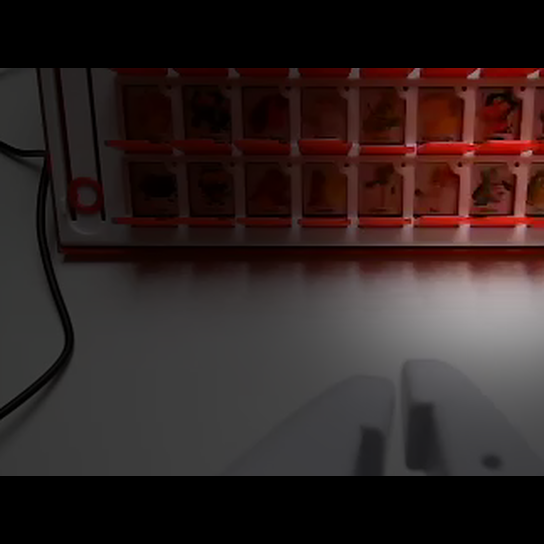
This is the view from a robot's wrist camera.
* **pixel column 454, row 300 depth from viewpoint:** 31 centimetres
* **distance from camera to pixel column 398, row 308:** 31 centimetres
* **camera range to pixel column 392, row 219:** 31 centimetres
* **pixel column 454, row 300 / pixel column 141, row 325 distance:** 17 centimetres
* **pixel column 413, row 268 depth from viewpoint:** 33 centimetres
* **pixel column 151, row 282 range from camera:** 33 centimetres
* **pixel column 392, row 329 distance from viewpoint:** 30 centimetres
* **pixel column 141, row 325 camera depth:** 32 centimetres
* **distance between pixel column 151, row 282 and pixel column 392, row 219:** 14 centimetres
